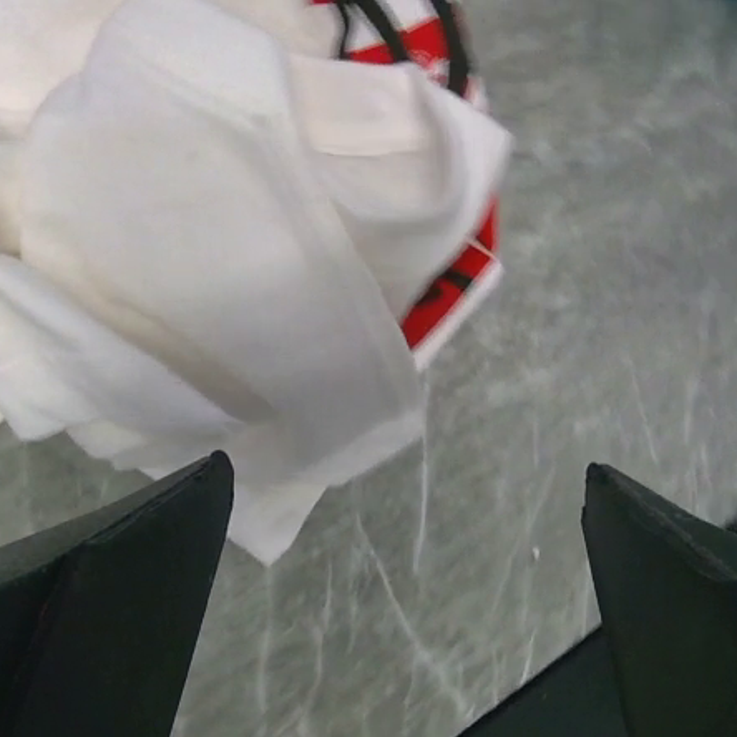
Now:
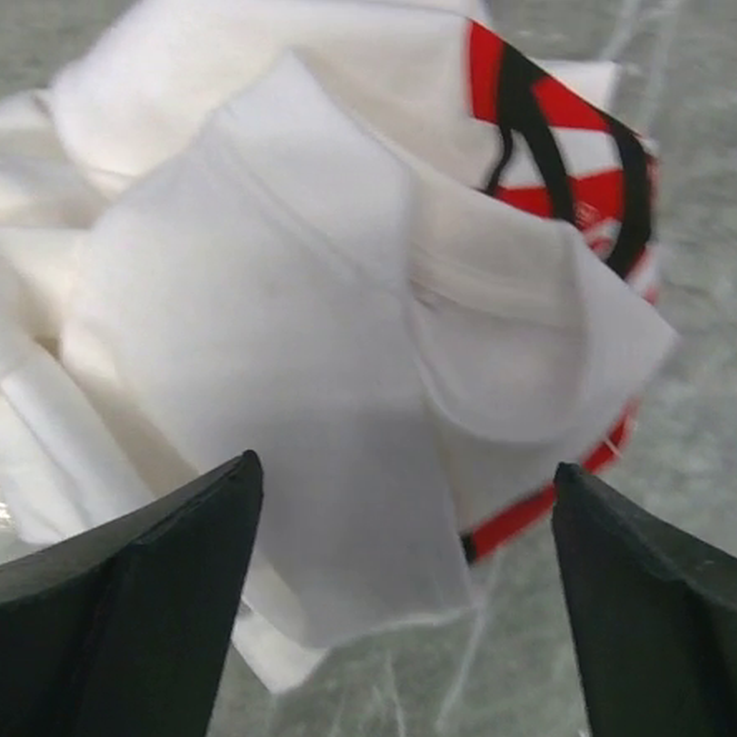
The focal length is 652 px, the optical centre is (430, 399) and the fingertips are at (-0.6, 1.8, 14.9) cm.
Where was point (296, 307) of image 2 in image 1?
[216, 166]
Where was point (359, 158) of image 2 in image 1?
[237, 39]
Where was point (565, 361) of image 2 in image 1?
[434, 167]
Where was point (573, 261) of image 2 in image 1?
[421, 91]
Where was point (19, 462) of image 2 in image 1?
[7, 358]
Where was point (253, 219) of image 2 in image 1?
[162, 103]
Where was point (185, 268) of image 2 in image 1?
[113, 153]
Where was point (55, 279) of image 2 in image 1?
[2, 185]
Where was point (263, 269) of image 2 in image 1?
[181, 141]
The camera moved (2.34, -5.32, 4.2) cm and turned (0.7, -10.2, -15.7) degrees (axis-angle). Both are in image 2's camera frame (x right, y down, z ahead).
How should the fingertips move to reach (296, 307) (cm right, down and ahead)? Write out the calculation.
Match in image 1: (216, 166)
Lens distortion: small
Without the rotation = (216, 166) rotated by (-0.7, 10.2, 15.7) degrees = (404, 150)
Disparity in y = 150 − 307 = -157 px
Pixels from centre = 150 − 399 = -249 px
Depth = (focal length × move down − pixels from centre × move ahead) / disparity = (652 × (-5.32) − (-249) × 4.2) / (-157) = (-3468.64 − (-1045.8)) / (-157) = -2422.84 / (-157) = 15.4 cm
Right of the camera = (x − centre x) × depth / focal length = (296 − 430) × 15.4 / 652 = -3.2 cm
Down from the camera = (y − centre y) × depth / focal length = (307 − 399) × 15.4 / 652 = -2.2 cm
Offset = (right, down, depth) − fingertips = (-3.2, -2.2, 15.4) − (-0.6, 1.8, 14.9) = (-2.6, -4.0, 0.5) cm
Is that point where the fingertips would close? no
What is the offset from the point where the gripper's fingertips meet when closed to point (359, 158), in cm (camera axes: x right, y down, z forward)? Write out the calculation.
Match in image 1: (237, 39)
Lens distortion: small
Without the rotation = (237, 39) rotated by (-0.7, 10.2, 15.7) degrees = (457, 35)
Disparity in y = 35 − 158 = -123 px
Pixels from centre = 35 − 399 = -364 px
Depth = (focal length × move down − pixels from centre × move ahead) / disparity = (652 × (-5.32) − (-364) × 4.2) / (-123) = (-3468.64 − (-1528.8)) / (-123) = -1939.84 / (-123) = 15.8 cm
Right of the camera = (x − centre x) × depth / focal length = (359 − 430) × 15.8 / 652 = -1.7 cm
Down from the camera = (y − centre y) × depth / focal length = (158 − 399) × 15.8 / 652 = -5.8 cm
Offset = (right, down, depth) − fingertips = (-1.7, -5.8, 15.8) − (-0.6, 1.8, 14.9) = (-1.1, -7.6, 0.9) cm
Is that point where the fingertips would close? no
